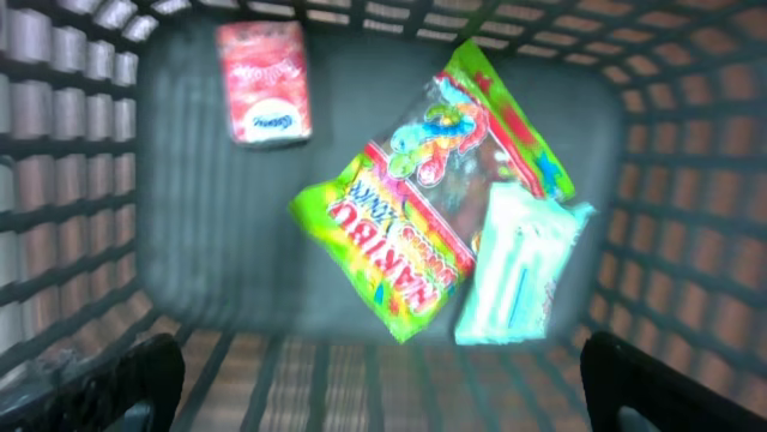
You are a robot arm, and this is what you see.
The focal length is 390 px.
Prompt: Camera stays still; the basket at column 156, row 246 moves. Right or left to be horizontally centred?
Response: Right.

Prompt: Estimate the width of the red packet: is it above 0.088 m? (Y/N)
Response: N.

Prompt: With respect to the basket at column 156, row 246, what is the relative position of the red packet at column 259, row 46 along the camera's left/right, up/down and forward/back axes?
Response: 0.090 m to the right, 0.131 m up and 0.041 m back.

